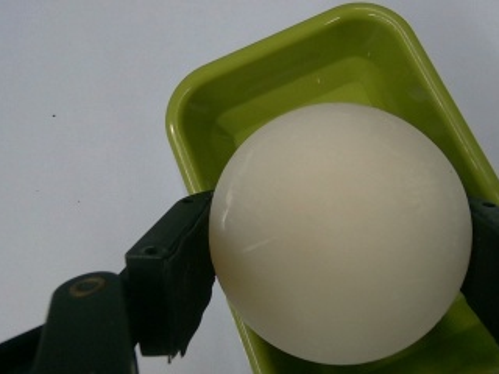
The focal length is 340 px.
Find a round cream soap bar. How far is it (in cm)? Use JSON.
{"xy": [342, 222], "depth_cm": 6.6}
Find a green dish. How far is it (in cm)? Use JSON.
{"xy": [348, 58], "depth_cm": 13.4}
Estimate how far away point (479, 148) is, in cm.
10.7
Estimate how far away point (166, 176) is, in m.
0.154
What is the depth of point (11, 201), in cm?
15.9
